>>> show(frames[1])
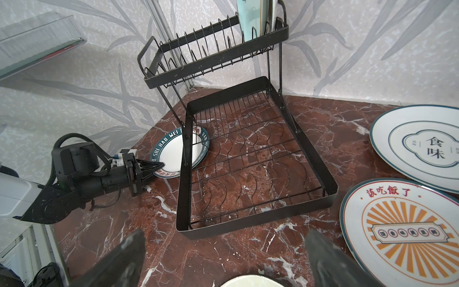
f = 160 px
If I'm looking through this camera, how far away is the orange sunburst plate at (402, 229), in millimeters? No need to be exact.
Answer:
Approximately 255 mm
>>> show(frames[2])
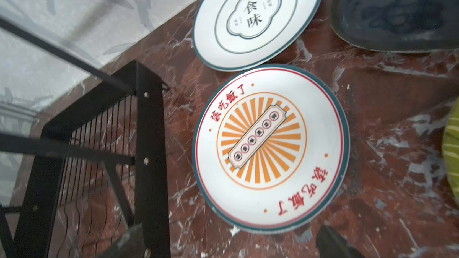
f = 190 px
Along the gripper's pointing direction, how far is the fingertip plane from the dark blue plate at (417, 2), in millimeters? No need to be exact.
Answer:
Approximately 154 mm
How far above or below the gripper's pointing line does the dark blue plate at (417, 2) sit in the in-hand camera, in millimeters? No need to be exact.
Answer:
Up by 108 mm
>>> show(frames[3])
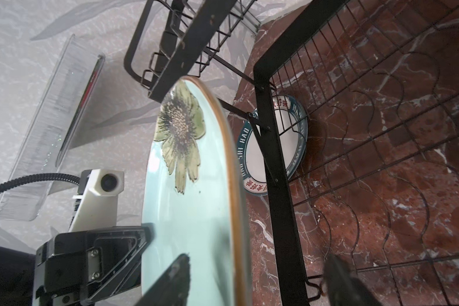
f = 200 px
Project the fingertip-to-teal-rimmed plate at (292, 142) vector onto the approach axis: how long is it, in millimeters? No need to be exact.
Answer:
Approximately 267 mm
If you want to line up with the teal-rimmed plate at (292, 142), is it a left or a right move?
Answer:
Right
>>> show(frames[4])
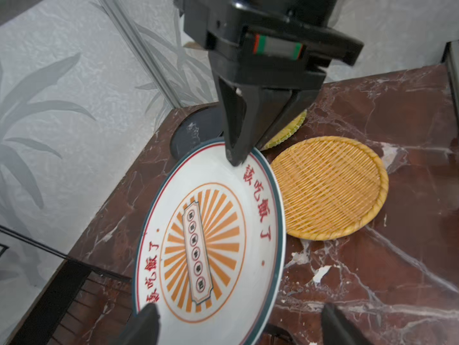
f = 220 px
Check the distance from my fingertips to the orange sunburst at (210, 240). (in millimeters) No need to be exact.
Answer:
Approximately 94 mm
